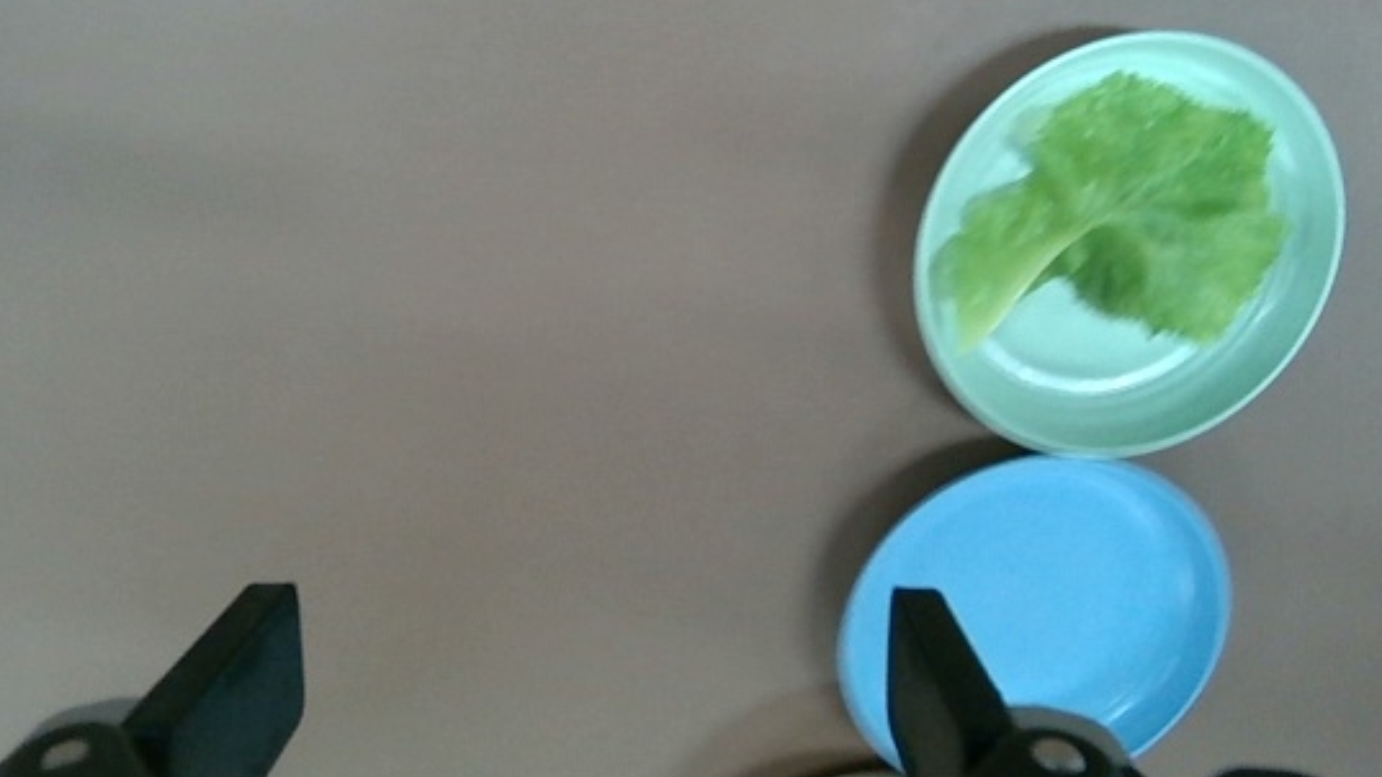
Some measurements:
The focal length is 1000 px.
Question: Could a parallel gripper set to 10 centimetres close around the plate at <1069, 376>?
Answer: no

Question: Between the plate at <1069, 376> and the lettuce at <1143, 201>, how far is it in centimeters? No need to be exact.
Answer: 9 centimetres

